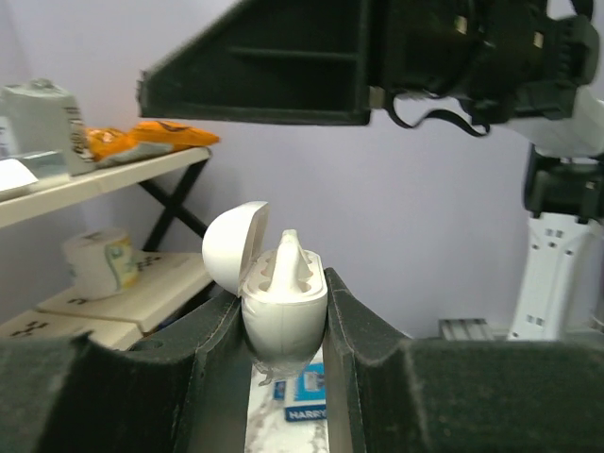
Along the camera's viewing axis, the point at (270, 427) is 594 mm out.
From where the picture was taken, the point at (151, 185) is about 724 mm away.
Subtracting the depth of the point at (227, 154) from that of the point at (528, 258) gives -286 mm.
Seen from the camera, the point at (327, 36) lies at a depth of 144 mm.
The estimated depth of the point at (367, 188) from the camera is 703 mm.
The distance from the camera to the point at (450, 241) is 720 mm.
